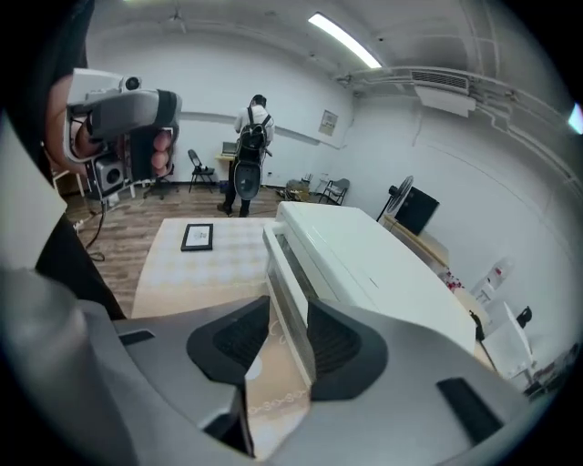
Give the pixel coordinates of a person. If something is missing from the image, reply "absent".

248,155

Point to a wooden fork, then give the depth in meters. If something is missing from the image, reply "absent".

absent

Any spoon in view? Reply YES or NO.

NO

